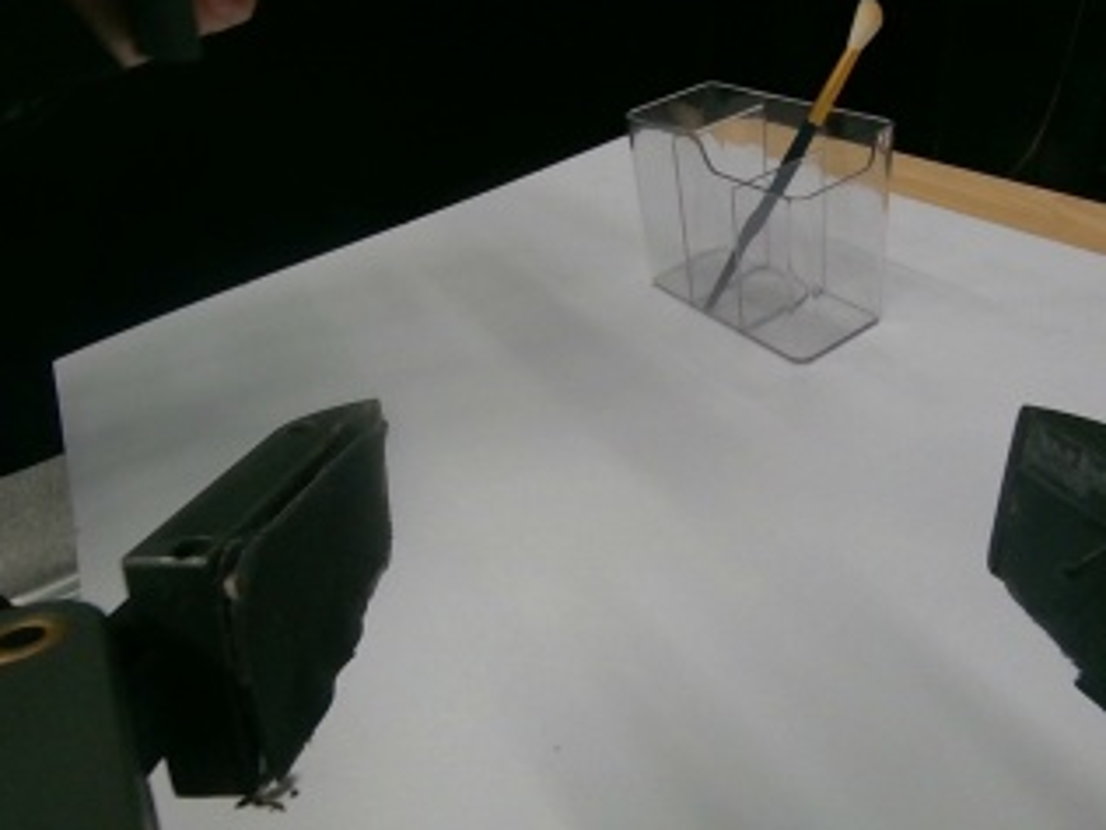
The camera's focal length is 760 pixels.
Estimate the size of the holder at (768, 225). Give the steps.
Real size ≈ 12.2 cm
Edges: (747, 334), (762, 93)
Apparent size = √((762 - 747)² + (334 - 93)²) = 241 px
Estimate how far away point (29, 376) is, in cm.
120.2
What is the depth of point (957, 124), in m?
1.252
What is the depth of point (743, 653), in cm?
25.2
